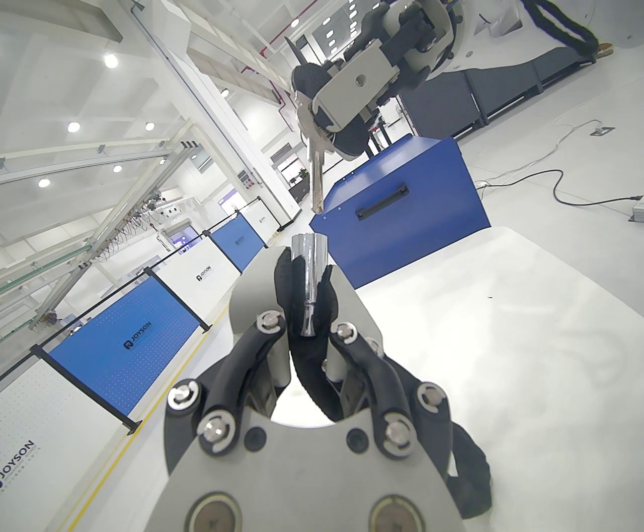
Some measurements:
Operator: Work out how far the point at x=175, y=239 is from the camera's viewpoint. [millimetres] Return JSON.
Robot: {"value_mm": 6790}
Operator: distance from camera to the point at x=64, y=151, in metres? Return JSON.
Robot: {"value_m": 4.045}
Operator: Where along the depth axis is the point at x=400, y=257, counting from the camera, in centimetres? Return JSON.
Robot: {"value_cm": 66.9}
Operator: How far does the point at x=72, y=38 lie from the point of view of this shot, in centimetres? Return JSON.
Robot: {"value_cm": 314.4}
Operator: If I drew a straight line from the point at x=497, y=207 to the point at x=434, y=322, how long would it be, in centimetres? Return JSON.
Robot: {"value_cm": 172.2}
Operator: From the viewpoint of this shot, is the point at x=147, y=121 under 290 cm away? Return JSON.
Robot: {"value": false}
